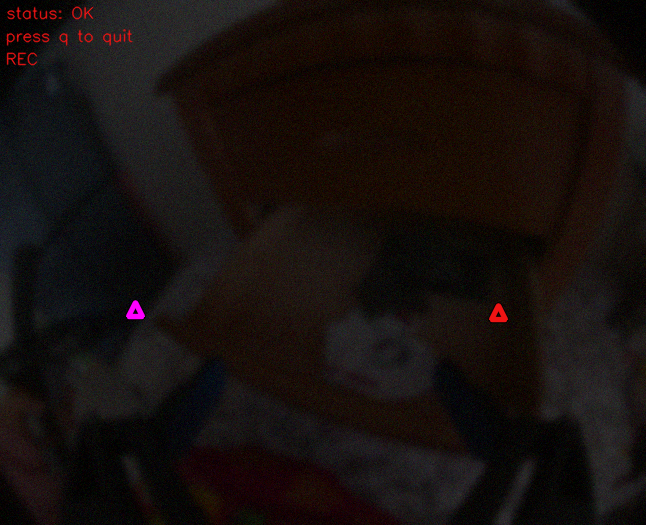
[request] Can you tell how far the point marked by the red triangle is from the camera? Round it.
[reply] The point marked by the red triangle lies at roughly 24 centimetres from the camera.
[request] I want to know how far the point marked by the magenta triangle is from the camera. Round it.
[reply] The point marked by the magenta triangle has a depth from the camera of 119 centimetres.
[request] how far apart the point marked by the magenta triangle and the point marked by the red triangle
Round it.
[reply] The actual distance between the point marked by the magenta triangle and the point marked by the red triangle is close to 169 centimetres.
